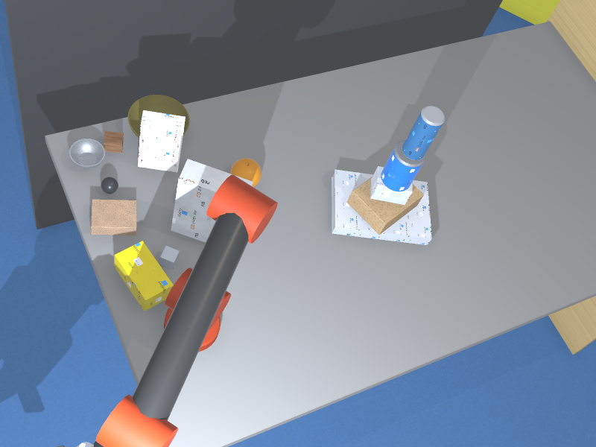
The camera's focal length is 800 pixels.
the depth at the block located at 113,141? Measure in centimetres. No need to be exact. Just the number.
189
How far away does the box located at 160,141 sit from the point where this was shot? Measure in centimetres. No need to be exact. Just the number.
182
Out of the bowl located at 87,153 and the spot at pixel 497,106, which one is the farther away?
spot at pixel 497,106
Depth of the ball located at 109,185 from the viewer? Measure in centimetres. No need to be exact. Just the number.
183
